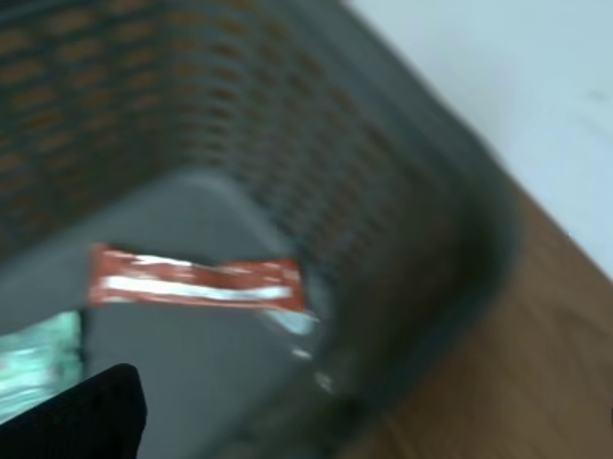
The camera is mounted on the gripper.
Can you tell me which is farther away, the point at (x=311, y=44) or the point at (x=295, y=202)? The point at (x=295, y=202) is further away.
I'd like the distance from the camera to the point at (x=95, y=49). The camera is 13.2in from the point at (x=95, y=49).
What depth would a depth sensor at the camera report for the point at (x=78, y=99)? I'd estimate 14.1in.
